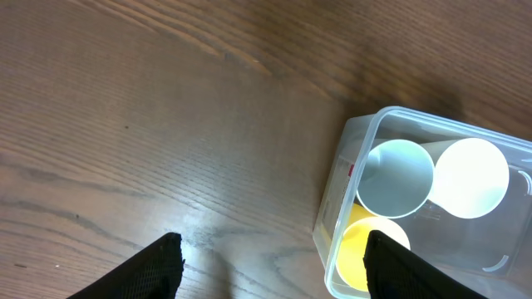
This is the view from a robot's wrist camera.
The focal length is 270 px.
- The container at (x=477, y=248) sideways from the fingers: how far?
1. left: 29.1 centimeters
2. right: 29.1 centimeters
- 2
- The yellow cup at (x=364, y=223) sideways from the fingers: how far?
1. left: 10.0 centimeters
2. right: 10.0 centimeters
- 2
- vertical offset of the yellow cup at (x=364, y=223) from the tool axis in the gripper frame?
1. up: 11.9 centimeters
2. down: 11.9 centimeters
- 2
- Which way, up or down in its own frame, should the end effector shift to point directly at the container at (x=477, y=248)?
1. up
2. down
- 2
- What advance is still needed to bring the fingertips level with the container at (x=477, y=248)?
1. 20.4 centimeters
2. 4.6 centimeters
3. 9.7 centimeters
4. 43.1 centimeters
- 1
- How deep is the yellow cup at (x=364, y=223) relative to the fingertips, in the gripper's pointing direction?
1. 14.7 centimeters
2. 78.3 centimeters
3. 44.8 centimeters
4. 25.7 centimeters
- 1
